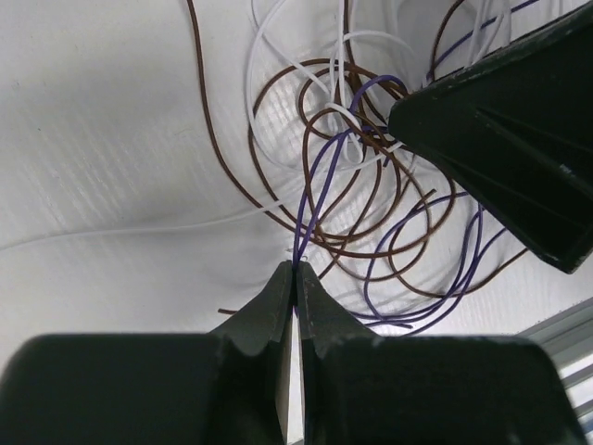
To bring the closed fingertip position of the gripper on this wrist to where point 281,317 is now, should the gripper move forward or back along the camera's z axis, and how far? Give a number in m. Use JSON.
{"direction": "back", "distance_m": 0.062}

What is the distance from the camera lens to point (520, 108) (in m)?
0.095

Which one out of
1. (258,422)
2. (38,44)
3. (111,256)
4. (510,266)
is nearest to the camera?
(258,422)

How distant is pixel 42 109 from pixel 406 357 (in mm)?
157

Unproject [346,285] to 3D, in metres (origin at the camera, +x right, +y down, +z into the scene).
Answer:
(0.030, 0.027, 0.179)

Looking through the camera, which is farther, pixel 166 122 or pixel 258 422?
pixel 166 122

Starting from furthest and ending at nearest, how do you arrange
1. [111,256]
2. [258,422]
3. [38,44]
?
[111,256] → [38,44] → [258,422]

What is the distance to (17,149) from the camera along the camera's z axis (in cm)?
13.9

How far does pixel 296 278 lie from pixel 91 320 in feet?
0.334

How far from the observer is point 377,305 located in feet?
0.609

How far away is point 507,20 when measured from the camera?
6.14 inches

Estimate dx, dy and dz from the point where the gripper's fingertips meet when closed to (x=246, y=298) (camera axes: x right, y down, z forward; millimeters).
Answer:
(-17, 15, 23)

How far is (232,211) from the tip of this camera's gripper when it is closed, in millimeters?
35

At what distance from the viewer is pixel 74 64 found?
0.134 metres

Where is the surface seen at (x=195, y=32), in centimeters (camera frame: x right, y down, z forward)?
(-3.4, -7.5, 13.7)

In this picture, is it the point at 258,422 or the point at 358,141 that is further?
the point at 358,141

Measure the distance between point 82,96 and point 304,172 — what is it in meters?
0.092

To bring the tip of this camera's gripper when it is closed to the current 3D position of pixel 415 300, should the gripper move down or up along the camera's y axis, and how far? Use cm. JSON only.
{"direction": "down", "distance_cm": 2.0}

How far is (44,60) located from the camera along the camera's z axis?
13.2 cm

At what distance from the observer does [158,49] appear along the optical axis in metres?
0.137

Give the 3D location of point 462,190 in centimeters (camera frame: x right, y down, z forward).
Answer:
(8.8, -2.0, 17.5)

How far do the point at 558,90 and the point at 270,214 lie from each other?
11.1 cm

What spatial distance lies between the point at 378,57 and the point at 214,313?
13.7cm

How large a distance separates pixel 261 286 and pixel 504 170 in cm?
11.1

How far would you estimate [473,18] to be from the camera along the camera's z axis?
15.3 cm

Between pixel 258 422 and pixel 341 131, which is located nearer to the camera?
pixel 258 422

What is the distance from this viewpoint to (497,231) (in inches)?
7.30
